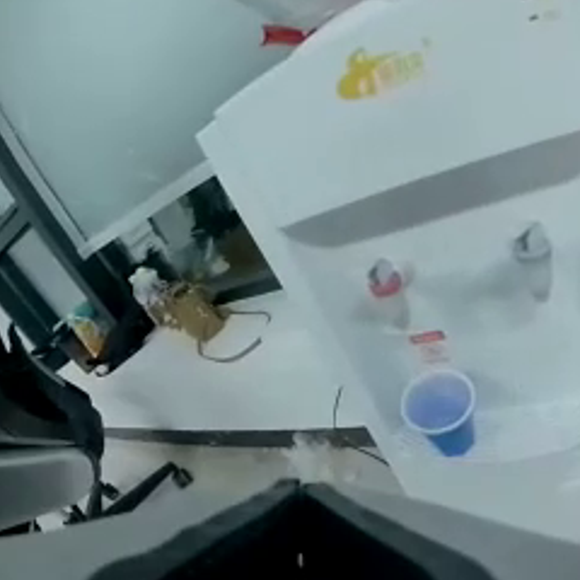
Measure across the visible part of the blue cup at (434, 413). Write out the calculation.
Physical span ≈ 7.0 cm
Endpoints: (402, 413), (472, 413)
Apparent span = 472 − 402 = 70 px
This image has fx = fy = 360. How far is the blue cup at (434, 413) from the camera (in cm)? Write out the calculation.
Depth = focal length × physical span ÷ apparent span = 360 × 7.0 ÷ 70 = 36.0 cm
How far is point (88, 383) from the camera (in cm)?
133.7
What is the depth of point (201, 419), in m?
1.169
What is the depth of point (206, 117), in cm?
91.0
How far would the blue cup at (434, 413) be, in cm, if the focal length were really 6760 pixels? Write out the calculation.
Depth = focal length × physical span ÷ apparent span = 6760 × 7.0 ÷ 70 = 676.0 cm
